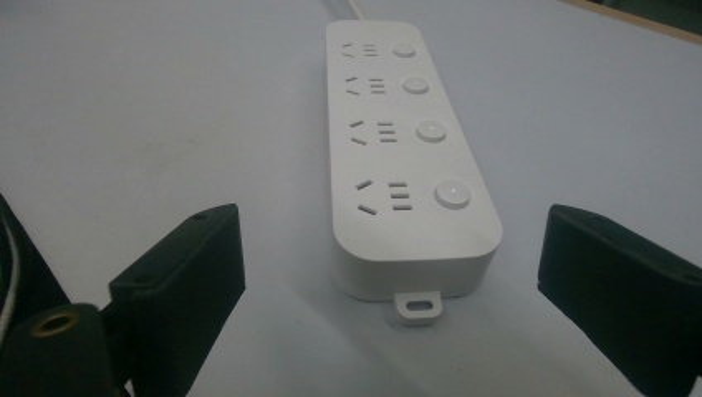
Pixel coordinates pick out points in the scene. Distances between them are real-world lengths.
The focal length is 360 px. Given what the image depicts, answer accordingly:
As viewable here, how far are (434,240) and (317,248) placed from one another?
0.057 metres

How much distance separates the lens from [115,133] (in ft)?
0.691

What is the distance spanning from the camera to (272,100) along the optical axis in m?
0.242

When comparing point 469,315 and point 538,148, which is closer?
point 469,315

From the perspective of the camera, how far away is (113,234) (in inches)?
6.49

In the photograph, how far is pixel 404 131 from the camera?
0.176m

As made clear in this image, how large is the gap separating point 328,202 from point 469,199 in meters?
0.070

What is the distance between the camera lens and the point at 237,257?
3.54 inches

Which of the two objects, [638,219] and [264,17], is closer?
[638,219]

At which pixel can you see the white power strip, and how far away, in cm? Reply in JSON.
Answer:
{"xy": [404, 156], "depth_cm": 16.5}

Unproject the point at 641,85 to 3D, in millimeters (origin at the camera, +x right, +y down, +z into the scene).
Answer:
(237, -92, 290)

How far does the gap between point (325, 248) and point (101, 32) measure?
276 mm

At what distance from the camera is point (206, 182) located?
0.189 m

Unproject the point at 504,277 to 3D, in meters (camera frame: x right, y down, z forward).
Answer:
(0.070, 0.036, 0.164)

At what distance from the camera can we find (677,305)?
0.063 meters

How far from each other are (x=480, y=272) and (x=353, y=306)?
53 mm

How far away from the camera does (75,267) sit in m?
0.153

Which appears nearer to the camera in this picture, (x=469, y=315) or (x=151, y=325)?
(x=151, y=325)
